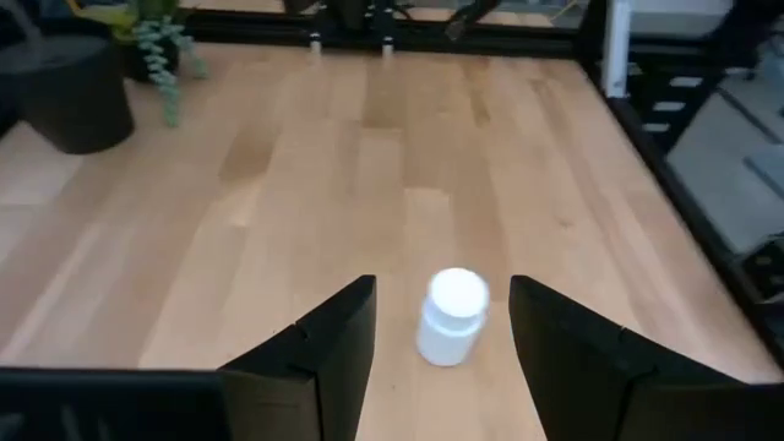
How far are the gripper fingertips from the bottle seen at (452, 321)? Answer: 5.2 inches
